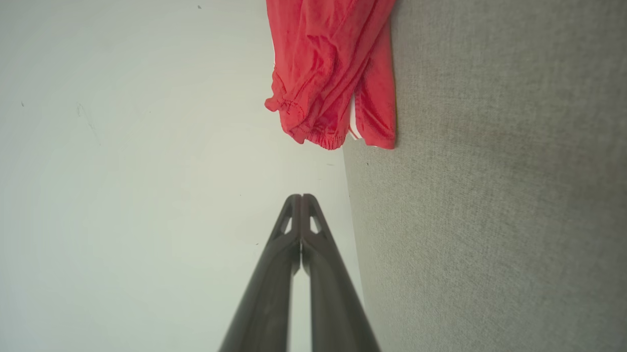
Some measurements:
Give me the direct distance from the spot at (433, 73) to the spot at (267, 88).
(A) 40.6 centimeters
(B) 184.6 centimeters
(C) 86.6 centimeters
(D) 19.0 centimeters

A

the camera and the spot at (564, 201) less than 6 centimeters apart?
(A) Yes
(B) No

B

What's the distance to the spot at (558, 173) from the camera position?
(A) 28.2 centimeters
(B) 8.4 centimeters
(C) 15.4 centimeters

B

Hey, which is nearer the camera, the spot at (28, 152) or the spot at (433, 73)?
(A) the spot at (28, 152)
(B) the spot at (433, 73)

B

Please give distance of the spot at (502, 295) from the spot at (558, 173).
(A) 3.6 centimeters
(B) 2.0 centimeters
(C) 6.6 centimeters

C

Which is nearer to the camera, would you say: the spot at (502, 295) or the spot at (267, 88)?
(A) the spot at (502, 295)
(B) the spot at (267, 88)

A

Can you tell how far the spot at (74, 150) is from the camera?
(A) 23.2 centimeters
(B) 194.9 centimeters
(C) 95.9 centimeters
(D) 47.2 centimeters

D

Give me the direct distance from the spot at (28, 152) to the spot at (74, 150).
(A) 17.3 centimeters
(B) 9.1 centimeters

B

